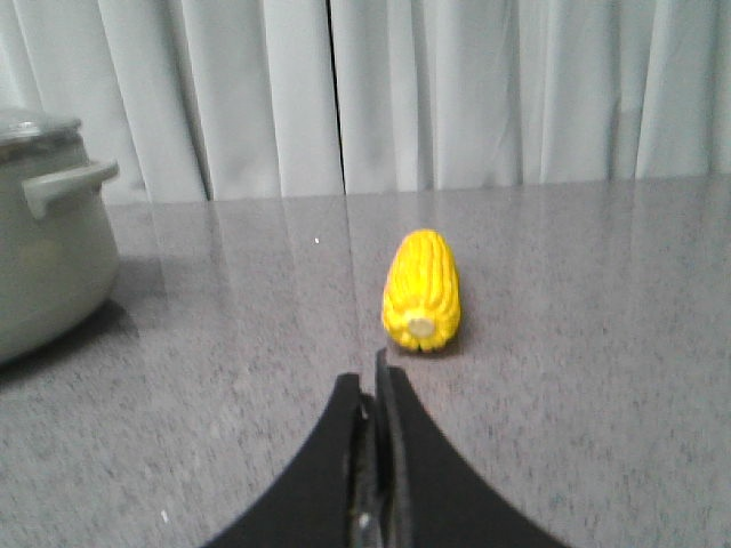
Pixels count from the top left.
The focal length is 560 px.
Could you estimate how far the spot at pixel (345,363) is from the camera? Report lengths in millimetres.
364 millimetres
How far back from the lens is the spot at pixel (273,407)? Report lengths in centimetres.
32.4 centimetres
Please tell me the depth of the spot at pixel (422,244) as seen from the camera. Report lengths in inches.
17.1 inches
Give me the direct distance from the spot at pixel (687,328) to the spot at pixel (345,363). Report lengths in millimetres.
225 millimetres
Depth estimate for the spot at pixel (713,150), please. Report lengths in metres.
0.736 metres
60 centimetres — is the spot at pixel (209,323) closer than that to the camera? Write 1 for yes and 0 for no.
1
